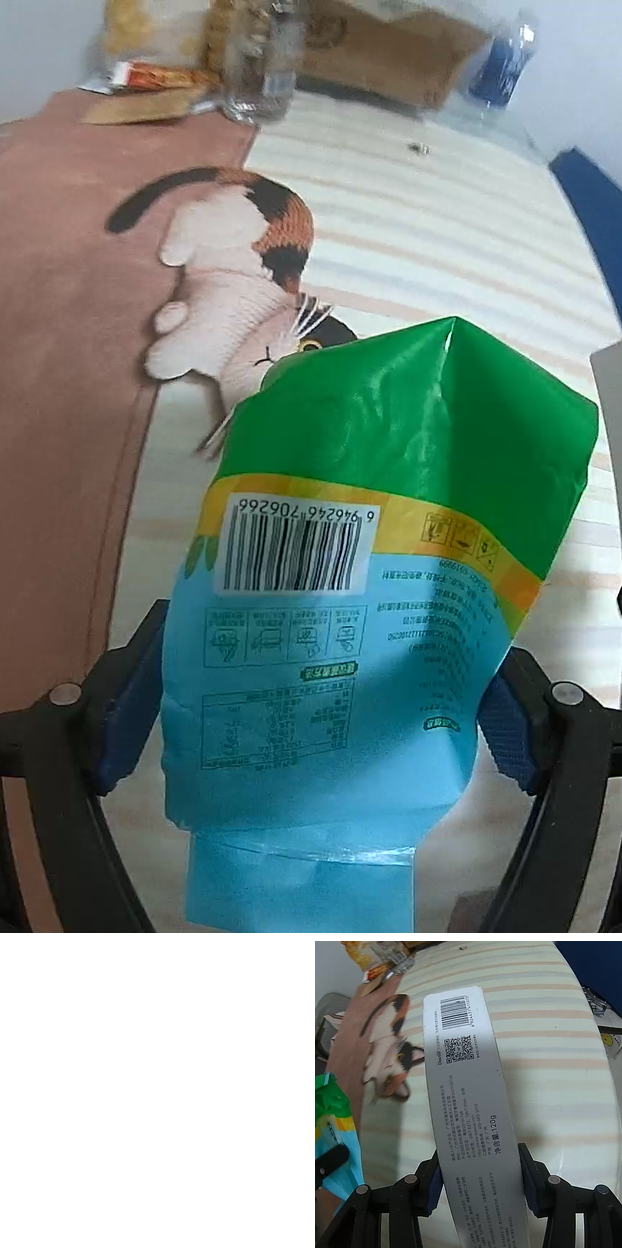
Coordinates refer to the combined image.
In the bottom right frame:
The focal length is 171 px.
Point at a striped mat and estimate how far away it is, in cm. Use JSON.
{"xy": [552, 1069], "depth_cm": 19.6}
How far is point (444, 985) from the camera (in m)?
0.278
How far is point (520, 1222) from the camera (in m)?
0.089
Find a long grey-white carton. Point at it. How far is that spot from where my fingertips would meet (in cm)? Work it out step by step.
Where the fingertips would meet: at (482, 1150), depth ≈ 12.9 cm
Long grey-white carton: at (472, 1114), depth ≈ 9.8 cm
Ahead = object depth − fingertip depth = 9.8 − 12.9 = -3.1 cm
Right of the fingertips ≈ -0.7 cm
Down from the fingertips ≈ -3.0 cm
Straight-line distance = √(ahead² + right² + down²) = √((-3.1)² + (-0.7)² + (-3.0)²) = 4.4 cm
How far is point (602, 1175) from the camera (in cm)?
15.6
